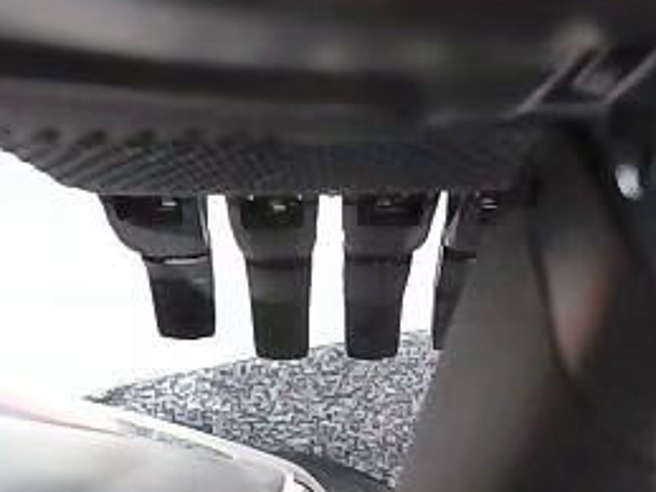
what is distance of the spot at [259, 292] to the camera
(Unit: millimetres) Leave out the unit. 170
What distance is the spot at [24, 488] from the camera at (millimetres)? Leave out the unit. 81
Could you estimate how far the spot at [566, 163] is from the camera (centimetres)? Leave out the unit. 6.3
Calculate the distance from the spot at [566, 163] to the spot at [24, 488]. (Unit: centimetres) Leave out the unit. 6.5
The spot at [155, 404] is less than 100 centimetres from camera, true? yes
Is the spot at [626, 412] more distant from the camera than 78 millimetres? no
